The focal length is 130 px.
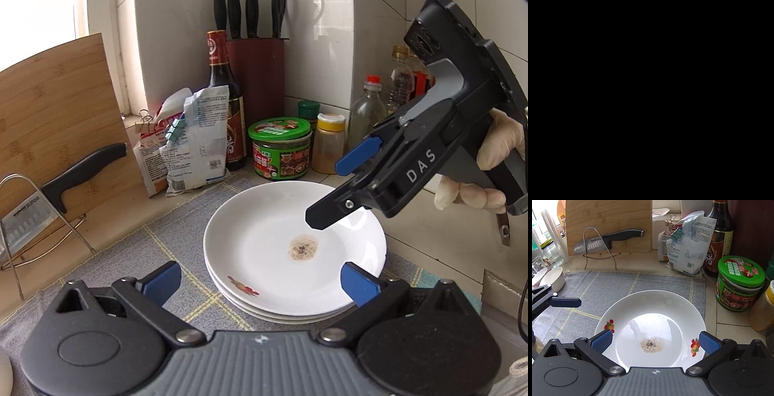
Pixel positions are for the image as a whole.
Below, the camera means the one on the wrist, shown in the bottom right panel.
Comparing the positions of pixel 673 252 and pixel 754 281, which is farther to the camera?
pixel 673 252

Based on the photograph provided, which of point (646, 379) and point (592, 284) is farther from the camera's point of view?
point (592, 284)

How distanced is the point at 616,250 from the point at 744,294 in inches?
13.58

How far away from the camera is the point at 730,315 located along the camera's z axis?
23.7cm

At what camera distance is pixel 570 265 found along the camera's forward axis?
0.50m

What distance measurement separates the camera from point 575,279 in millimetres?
401

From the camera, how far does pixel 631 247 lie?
34.4cm

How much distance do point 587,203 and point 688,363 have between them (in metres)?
0.50

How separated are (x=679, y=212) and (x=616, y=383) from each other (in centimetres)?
51.8

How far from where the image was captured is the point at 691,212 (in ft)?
1.01

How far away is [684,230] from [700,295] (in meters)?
0.15

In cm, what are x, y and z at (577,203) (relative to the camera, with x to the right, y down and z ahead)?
(-26.6, -33.1, 32.5)

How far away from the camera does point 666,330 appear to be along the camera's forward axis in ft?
0.75

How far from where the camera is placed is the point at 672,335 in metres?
0.22

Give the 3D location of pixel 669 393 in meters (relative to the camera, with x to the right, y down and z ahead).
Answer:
(0.006, 0.036, 0.040)

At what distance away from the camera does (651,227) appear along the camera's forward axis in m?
0.31
